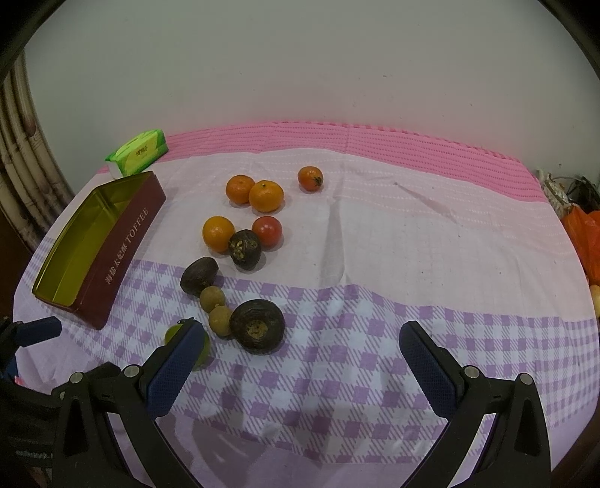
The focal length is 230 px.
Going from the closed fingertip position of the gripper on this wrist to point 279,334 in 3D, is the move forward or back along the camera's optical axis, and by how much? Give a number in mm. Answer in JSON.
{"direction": "forward", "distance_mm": 34}

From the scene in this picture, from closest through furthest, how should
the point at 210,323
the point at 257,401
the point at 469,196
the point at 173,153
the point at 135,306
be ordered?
the point at 257,401, the point at 210,323, the point at 135,306, the point at 469,196, the point at 173,153

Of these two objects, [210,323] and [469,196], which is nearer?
[210,323]

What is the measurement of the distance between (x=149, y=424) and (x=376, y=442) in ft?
0.479

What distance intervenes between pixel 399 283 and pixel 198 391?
0.647ft

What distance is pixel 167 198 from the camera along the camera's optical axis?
12.20 inches

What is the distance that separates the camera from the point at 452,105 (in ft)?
1.070

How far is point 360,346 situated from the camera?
0.156 metres

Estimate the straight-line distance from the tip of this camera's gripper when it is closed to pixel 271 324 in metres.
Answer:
0.042

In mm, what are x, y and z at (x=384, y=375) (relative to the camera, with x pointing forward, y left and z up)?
(144, -60, -88)

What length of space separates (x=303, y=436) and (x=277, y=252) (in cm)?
16.8

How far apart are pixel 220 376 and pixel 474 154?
558 mm

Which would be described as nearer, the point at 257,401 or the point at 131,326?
the point at 257,401

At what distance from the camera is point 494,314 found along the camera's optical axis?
6.54 inches

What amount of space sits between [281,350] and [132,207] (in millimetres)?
251

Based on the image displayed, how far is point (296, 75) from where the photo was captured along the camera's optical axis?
1.188 ft

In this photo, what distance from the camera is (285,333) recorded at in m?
0.177

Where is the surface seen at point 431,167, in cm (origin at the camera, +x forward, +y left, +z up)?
(32.8, -22.1, 14.8)

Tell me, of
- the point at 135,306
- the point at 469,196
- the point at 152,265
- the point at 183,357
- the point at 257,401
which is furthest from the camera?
the point at 469,196

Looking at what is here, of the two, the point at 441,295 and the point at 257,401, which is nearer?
the point at 257,401

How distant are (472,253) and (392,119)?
1.093 feet

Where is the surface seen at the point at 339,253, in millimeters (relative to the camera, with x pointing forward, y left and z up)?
(221, -37, 1)

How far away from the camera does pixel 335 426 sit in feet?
0.395

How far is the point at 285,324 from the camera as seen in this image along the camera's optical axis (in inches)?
7.17

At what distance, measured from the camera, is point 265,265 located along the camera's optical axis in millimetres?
222

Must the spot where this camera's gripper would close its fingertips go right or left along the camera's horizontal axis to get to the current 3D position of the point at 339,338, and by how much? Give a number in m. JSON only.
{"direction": "right", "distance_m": 0.027}

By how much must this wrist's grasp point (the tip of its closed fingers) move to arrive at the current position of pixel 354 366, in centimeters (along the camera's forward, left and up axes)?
(1.8, -3.6, -4.3)
